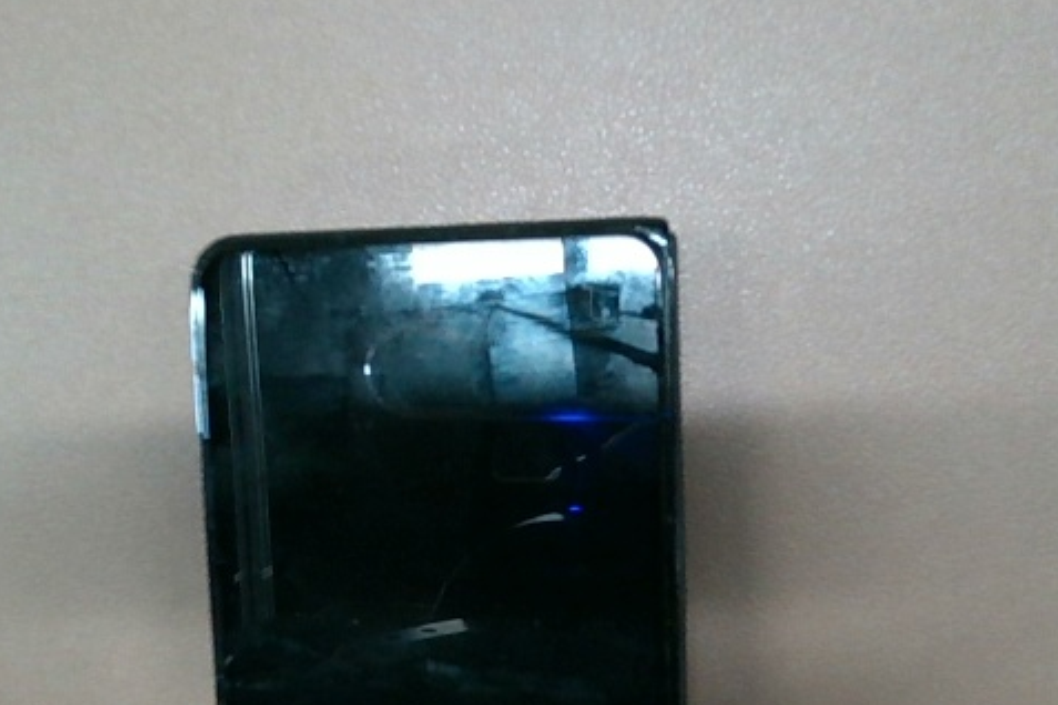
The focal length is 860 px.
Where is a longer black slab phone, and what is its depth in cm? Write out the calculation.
Location: (438, 406)
Edges: (212, 593), (678, 583)
Span in pixels = sqrt((678 - 212)^2 + (593 - 583)^2) = 466 px
Physical span: about 6.7 cm
Distance from the camera = focal length * physical span / span in pixels = 860 * 6.7 / 466 = 12.4 cm
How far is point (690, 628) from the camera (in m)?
0.136
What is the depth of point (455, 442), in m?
0.120
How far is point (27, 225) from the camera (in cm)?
13.4
